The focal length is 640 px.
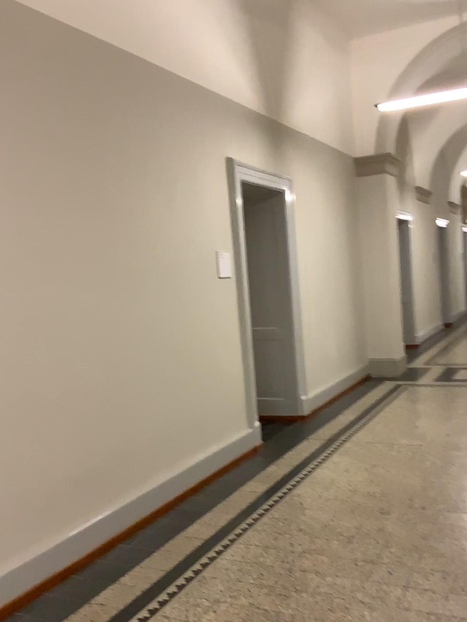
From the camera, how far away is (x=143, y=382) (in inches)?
168

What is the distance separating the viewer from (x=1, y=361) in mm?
3185

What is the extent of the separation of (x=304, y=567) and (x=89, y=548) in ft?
4.01

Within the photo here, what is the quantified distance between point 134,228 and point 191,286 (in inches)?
30.4

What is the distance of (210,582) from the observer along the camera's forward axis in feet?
10.3

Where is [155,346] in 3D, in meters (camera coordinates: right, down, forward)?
(-0.53, 0.24, 4.41)

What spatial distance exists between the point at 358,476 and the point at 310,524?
0.89 meters

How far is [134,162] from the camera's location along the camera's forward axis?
4.29 m

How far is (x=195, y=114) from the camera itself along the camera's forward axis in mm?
5054

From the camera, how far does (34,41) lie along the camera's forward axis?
351 cm

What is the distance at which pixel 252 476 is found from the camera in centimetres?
476

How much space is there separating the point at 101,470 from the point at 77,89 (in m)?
2.25

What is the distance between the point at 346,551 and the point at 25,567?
5.37 ft

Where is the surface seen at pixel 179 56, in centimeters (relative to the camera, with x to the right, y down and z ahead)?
(-40, -192, 491)

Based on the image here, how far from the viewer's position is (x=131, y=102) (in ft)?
14.1

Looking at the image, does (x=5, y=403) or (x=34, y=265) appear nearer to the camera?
(x=5, y=403)

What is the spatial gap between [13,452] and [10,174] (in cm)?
140

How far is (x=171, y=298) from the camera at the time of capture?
4.60 m

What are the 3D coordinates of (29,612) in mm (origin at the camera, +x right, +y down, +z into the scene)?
(-951, 1403, 2978)
